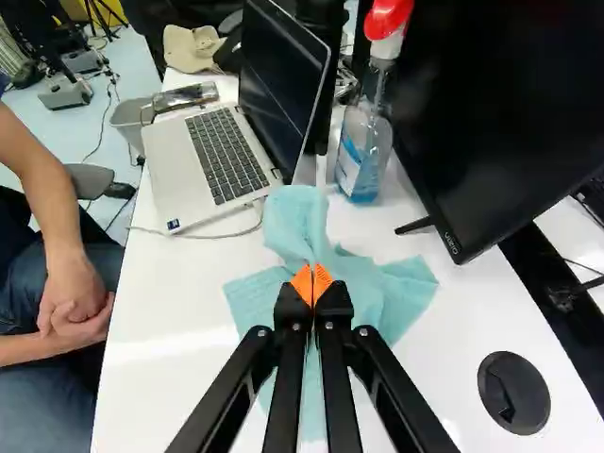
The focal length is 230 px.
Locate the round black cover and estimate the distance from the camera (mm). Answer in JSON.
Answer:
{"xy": [512, 392], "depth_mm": 268}

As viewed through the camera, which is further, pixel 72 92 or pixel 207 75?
pixel 72 92

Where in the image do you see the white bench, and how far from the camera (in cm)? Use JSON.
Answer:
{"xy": [169, 321], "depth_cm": 31.1}

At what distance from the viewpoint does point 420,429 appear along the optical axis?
8.0 cm

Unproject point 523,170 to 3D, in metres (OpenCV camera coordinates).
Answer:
(0.194, -0.059, 0.202)

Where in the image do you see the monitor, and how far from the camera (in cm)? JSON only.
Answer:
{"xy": [509, 104], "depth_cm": 20.4}

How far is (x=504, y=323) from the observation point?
0.311m

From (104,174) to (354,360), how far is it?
722 mm

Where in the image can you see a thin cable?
[199,237]

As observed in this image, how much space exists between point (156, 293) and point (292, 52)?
403mm

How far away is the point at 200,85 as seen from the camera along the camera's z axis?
1.921 feet

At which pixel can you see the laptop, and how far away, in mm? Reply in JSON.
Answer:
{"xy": [225, 156], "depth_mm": 453}

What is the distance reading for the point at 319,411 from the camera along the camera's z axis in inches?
10.38

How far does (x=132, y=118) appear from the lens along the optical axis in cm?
125.0

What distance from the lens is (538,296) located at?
1.136ft

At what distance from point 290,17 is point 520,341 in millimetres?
546

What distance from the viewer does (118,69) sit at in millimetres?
2244

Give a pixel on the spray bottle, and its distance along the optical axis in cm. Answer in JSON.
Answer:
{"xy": [363, 156], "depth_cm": 32.2}

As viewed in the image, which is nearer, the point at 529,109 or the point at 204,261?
the point at 529,109

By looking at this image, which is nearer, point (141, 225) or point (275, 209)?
point (275, 209)

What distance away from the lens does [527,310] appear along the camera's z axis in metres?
0.319

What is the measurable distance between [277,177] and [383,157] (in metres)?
0.197

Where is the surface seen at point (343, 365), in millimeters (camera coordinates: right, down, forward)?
(16, 61, 105)
